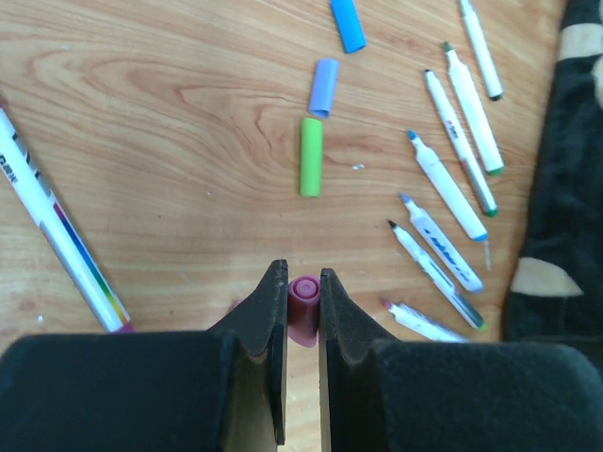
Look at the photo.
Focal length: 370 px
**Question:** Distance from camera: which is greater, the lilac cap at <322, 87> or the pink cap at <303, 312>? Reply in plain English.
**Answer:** Looking at the lilac cap at <322, 87> and the pink cap at <303, 312>, the one further back is the lilac cap.

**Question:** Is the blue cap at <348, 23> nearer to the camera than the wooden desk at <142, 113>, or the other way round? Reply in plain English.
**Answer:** Between the wooden desk at <142, 113> and the blue cap at <348, 23>, the one more in the foreground is the wooden desk.

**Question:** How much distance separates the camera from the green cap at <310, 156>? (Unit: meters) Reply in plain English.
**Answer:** Seen from the camera, the green cap at <310, 156> lies at a depth of 0.20 m.

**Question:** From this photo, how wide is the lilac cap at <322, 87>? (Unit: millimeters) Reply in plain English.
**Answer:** For the lilac cap at <322, 87>, the width is 13 mm.

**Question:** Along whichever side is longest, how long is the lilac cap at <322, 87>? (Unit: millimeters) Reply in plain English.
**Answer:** The longest measurement of the lilac cap at <322, 87> is around 32 mm.

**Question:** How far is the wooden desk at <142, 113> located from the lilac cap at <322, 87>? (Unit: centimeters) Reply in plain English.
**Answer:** The distance separating the wooden desk at <142, 113> and the lilac cap at <322, 87> is roughly 10 cm.

